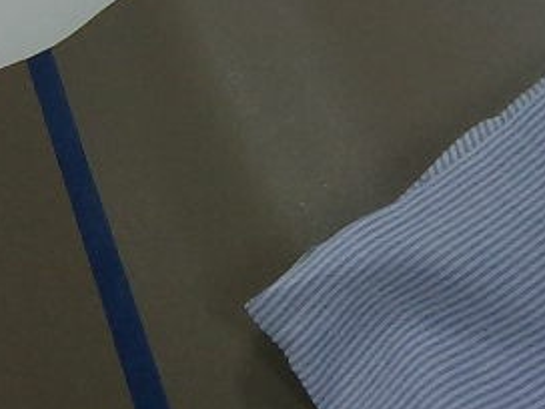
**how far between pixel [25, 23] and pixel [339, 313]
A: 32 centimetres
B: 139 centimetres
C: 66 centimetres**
A: 32 centimetres

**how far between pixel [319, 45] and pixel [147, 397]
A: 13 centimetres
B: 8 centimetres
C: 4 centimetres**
A: 13 centimetres

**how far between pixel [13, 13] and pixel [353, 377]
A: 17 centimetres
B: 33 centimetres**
B: 33 centimetres

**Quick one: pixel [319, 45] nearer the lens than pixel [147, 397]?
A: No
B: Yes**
A: No

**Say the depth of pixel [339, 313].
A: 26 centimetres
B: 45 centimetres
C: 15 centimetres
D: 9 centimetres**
A: 26 centimetres

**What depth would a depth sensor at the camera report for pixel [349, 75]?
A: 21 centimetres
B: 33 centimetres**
B: 33 centimetres

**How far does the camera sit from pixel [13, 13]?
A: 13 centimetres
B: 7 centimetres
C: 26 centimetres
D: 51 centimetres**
D: 51 centimetres

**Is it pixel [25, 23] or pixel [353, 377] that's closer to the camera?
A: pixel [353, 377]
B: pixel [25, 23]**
A: pixel [353, 377]

